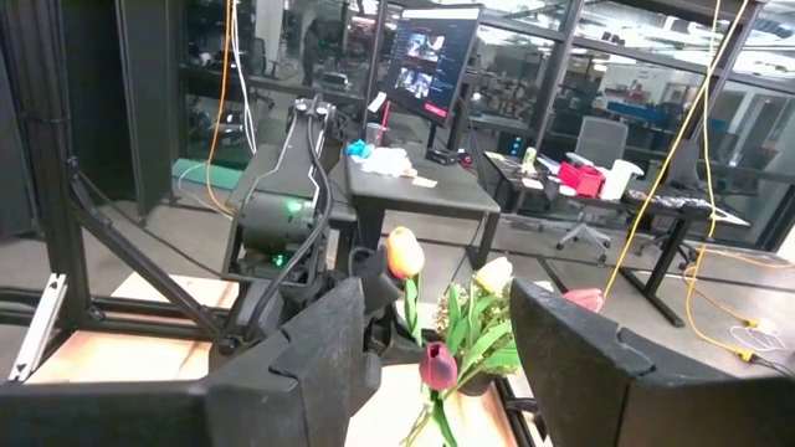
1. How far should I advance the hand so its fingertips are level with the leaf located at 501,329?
I'd say 32.6 cm.
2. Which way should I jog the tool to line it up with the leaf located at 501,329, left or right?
It's right for the leaf located at 501,329.
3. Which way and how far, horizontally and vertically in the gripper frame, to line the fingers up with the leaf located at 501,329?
Shift 10.7 cm to the right and 24.2 cm down.
